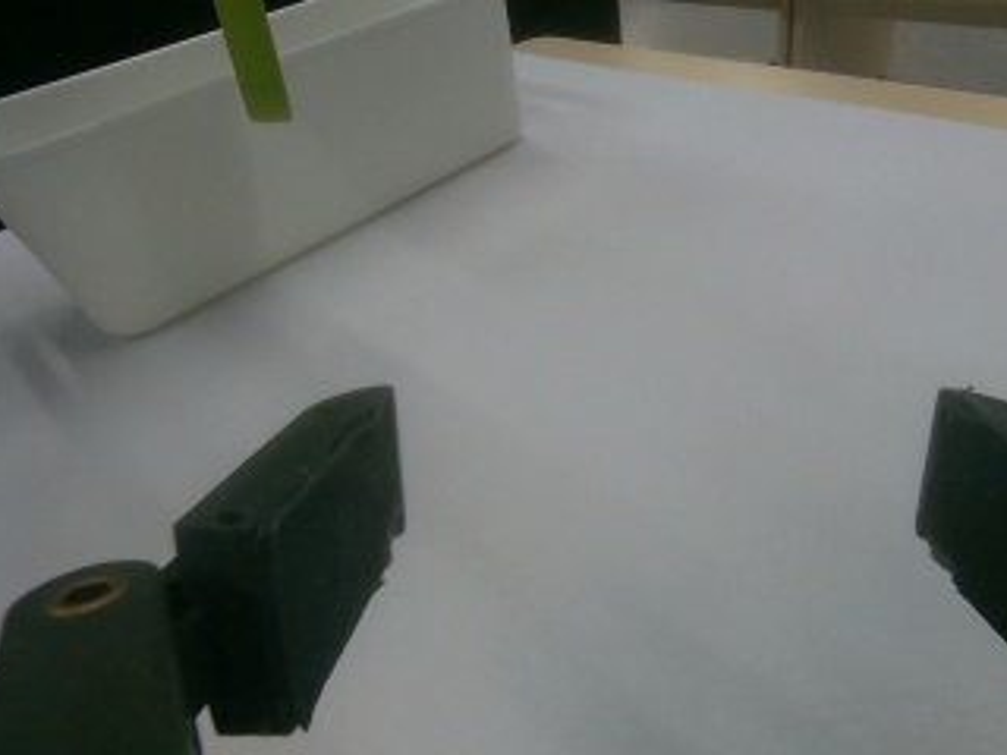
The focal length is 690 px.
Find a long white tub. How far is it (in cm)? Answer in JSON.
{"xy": [243, 174], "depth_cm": 32.3}
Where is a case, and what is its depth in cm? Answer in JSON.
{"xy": [360, 136], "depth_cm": 35.4}
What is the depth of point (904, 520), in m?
0.199
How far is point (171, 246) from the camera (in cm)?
31.4
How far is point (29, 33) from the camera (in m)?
0.597
